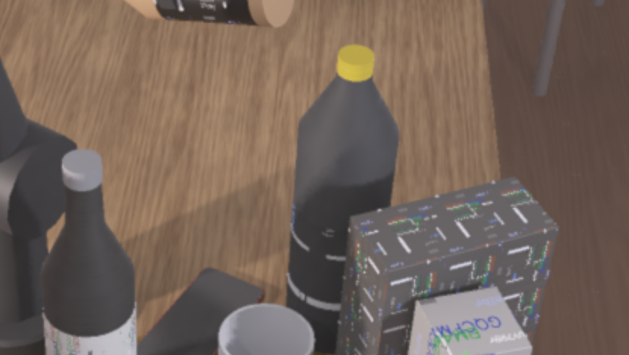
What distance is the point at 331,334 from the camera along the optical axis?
1326 mm

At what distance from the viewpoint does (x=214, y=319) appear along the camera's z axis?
1356 mm

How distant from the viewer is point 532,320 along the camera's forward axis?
1.22m

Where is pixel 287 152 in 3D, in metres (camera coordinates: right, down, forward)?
(-0.030, -0.028, 1.578)

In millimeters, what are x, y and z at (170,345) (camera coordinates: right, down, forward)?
(-135, 158, 1326)

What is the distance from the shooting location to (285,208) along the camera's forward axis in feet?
4.93

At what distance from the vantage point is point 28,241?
4.090 feet

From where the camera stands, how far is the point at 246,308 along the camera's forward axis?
1.27m

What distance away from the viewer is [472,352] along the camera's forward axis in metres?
1.09

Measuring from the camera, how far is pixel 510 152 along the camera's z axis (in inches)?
103.80
